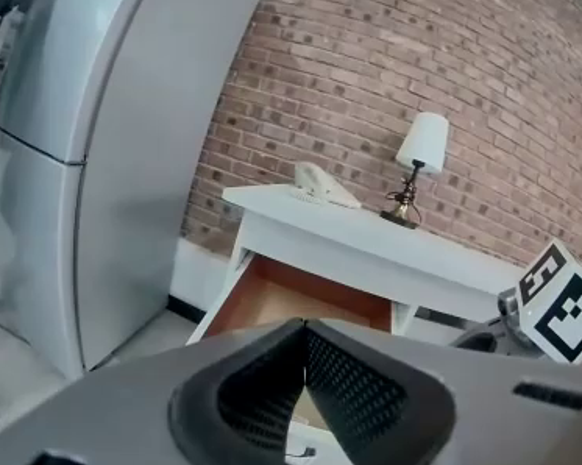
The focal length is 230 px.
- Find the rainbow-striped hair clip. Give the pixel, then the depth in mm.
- I can't answer that: there isn't a rainbow-striped hair clip in the photo.
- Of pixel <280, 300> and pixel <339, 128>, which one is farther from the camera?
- Pixel <339, 128>, I'd say.
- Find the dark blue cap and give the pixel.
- There isn't a dark blue cap in this view.
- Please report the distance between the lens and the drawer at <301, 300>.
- Close to 503 millimeters.
